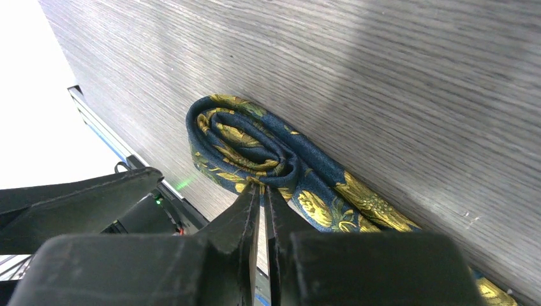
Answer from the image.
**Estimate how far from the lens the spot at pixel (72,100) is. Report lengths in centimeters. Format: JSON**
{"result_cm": 49.1}

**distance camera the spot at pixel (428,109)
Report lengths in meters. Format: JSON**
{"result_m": 0.086}

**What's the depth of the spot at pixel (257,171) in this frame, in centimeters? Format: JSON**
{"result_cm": 13.3}

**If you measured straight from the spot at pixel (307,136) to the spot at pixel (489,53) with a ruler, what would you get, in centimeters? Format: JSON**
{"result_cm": 7.3}

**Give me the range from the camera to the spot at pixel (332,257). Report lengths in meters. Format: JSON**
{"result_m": 0.033}

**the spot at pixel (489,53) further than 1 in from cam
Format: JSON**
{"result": true}

